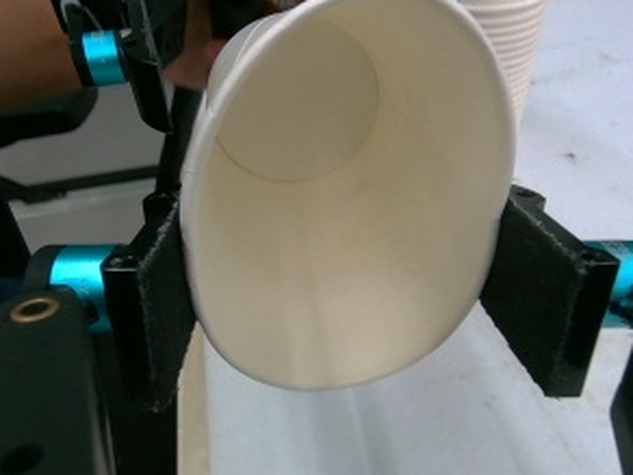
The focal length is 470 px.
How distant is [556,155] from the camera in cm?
33.2

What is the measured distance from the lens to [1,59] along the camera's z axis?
0.29 m

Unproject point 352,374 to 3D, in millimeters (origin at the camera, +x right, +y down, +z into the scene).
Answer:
(8, 30, 105)

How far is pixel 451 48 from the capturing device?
3.60 inches

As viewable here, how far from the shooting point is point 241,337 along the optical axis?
0.10 m

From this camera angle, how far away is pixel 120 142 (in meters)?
1.88

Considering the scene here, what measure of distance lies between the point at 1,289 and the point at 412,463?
0.31 m

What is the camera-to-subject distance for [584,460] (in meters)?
0.18

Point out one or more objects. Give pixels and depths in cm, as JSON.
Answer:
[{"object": "cup", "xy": [352, 198], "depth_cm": 14.3}]

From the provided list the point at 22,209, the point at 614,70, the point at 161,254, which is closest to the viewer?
the point at 161,254

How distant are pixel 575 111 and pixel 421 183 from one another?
31.8cm

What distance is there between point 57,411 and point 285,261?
0.254 feet

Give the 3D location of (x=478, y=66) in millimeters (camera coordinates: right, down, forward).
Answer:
(31, -32, 90)

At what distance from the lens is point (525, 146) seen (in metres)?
0.34

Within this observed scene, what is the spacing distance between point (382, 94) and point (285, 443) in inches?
5.80

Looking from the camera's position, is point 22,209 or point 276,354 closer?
point 276,354

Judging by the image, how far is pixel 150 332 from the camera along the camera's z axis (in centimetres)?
7.3

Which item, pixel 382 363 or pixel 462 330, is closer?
pixel 382 363
